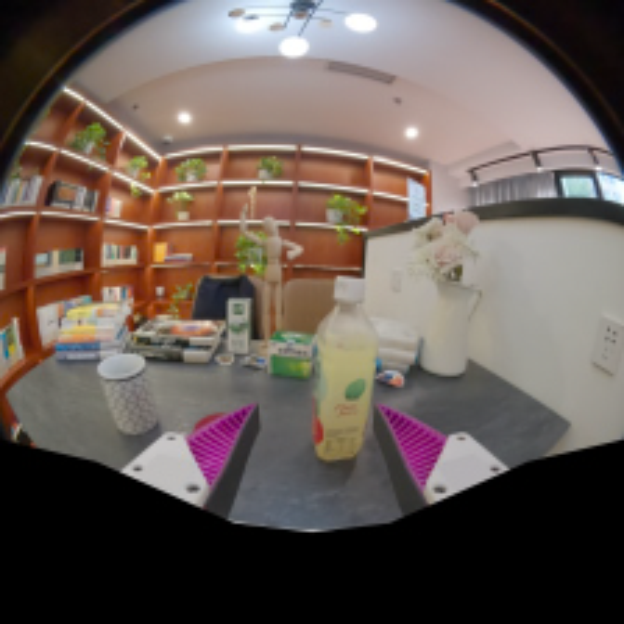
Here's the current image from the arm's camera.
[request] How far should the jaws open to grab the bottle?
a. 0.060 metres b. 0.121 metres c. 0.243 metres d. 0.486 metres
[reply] a
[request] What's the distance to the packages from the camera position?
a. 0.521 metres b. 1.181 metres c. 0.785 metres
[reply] a
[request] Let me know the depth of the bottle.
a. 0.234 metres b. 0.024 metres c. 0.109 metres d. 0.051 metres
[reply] a
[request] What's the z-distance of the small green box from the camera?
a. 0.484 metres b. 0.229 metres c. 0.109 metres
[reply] a
